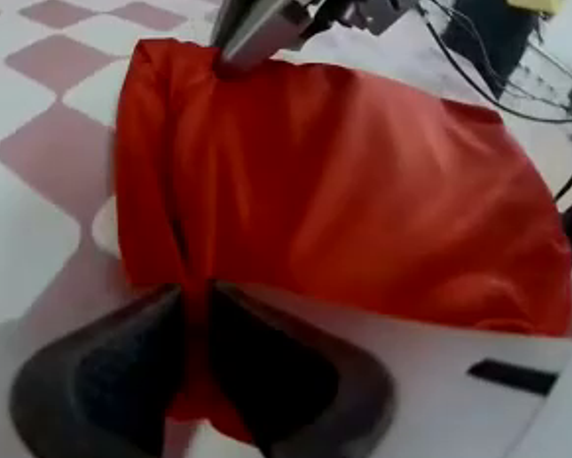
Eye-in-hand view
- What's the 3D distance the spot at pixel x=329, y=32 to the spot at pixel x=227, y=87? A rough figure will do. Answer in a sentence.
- The direct distance between the spot at pixel x=329, y=32 and the spot at pixel x=227, y=87 works out to 311mm.
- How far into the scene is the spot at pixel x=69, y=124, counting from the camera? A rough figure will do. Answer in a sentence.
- The range from the camera to the spot at pixel x=69, y=124 is 149mm.
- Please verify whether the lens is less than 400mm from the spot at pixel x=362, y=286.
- Yes.
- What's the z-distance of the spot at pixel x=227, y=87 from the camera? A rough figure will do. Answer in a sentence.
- The distance between the camera and the spot at pixel x=227, y=87 comes out to 178mm.
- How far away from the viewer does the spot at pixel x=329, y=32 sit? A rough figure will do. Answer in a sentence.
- The distance between the lens and the spot at pixel x=329, y=32 is 392mm.
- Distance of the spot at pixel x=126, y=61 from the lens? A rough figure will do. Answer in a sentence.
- Measured from the camera, the spot at pixel x=126, y=61 is 199mm away.
